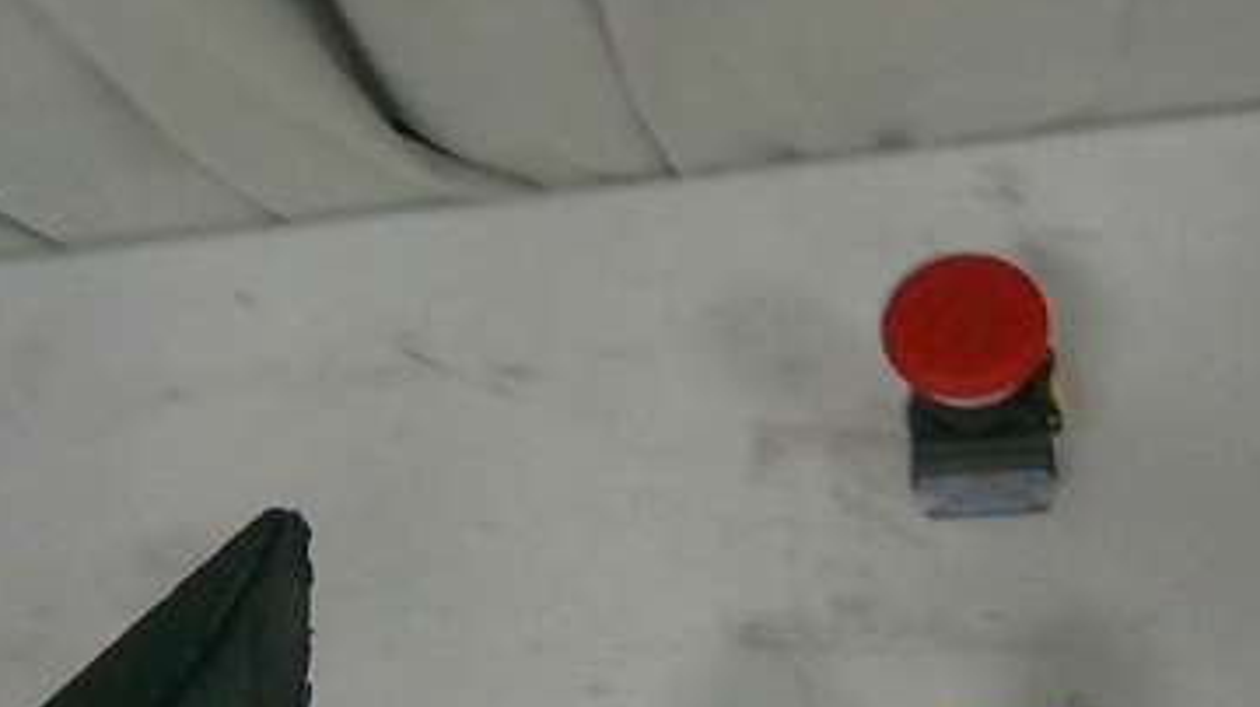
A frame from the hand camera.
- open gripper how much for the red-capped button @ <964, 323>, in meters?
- 0.036 m
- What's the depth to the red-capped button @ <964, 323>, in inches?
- 12.4 in
